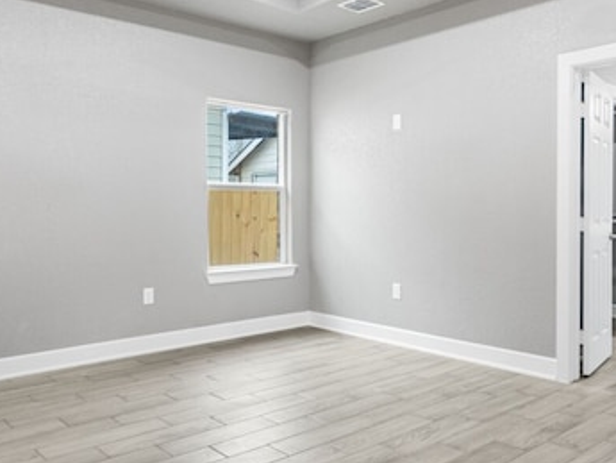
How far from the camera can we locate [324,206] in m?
5.77

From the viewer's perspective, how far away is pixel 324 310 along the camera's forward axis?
5.83 meters

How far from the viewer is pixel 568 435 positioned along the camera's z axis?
9.95 ft

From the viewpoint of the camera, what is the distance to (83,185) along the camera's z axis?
4.57 meters

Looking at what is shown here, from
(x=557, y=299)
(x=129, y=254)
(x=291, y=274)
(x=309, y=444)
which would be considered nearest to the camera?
(x=309, y=444)

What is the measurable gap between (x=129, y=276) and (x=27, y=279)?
0.71 metres

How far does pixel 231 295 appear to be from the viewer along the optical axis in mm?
5405

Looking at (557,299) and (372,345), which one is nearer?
(557,299)

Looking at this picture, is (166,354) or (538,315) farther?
(166,354)

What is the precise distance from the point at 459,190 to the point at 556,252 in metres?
0.89

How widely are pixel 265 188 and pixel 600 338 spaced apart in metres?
3.11

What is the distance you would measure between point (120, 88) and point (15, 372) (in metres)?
2.12

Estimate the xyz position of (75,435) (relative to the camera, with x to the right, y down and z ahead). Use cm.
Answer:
(-114, 100, 324)

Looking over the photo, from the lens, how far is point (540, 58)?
396 cm

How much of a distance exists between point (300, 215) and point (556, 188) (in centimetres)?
259

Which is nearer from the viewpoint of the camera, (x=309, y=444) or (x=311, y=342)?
(x=309, y=444)

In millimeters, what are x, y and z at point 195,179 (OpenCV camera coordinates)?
(-918, -440, 5141)

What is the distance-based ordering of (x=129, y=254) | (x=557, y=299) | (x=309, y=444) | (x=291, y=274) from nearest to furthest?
(x=309, y=444), (x=557, y=299), (x=129, y=254), (x=291, y=274)

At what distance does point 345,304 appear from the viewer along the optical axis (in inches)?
220

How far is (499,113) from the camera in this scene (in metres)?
4.23

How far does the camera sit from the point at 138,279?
4.87m

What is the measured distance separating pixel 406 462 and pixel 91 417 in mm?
1751

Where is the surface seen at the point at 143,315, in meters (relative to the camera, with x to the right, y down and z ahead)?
(-1.25, 0.63, 4.91)
